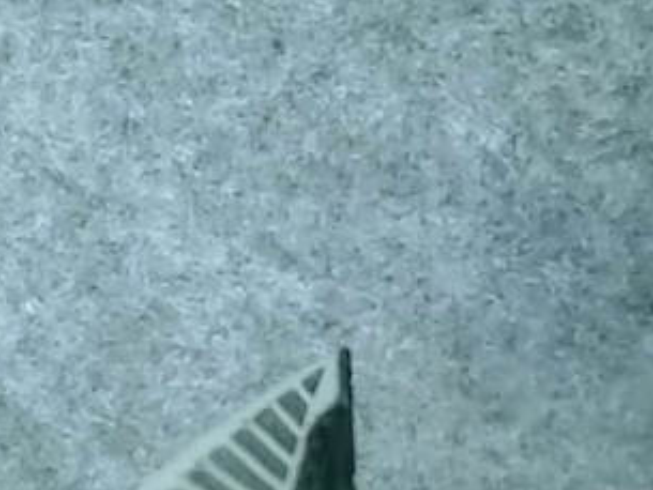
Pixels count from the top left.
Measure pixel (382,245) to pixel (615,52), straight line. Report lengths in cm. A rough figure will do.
5 cm.
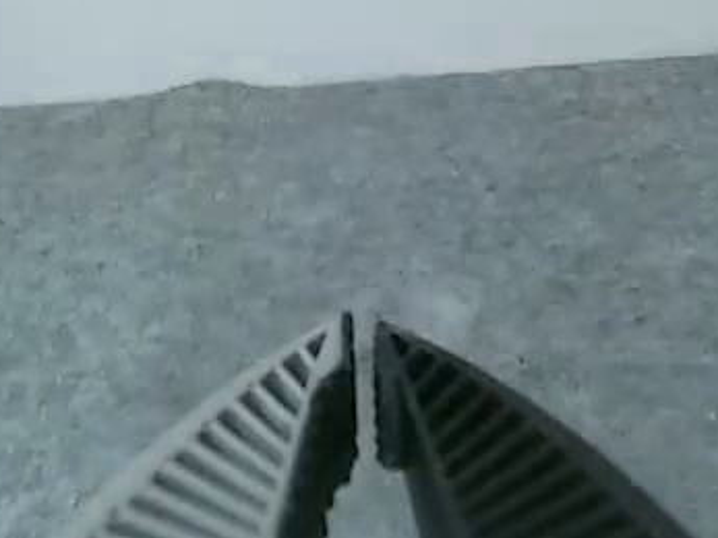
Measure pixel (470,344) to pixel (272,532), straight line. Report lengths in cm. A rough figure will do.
27 cm.
